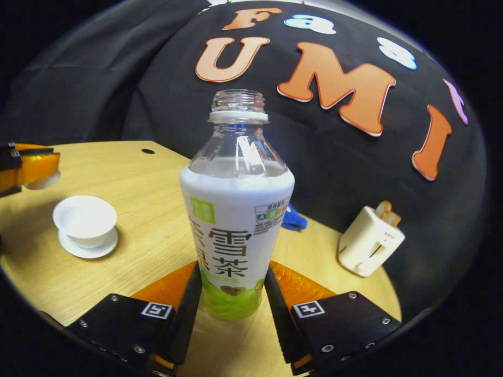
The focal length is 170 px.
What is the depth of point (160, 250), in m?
0.214
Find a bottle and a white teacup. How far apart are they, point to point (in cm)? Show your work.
Bottle: pixel (237, 178), depth ≈ 6.5 cm
White teacup: pixel (84, 216), depth ≈ 13.6 cm
Difference in the image plane ≈ 16.8 cm
Depth difference = 13.6 − 6.5 = 7.1 cm
Distance = √(difference in the image plane² + depth difference²) = √(16.8² + 7.1²) = 18.2 cm
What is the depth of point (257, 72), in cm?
44.7
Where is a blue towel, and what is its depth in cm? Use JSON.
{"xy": [295, 222], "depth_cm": 42.4}
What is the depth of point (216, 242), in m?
0.077
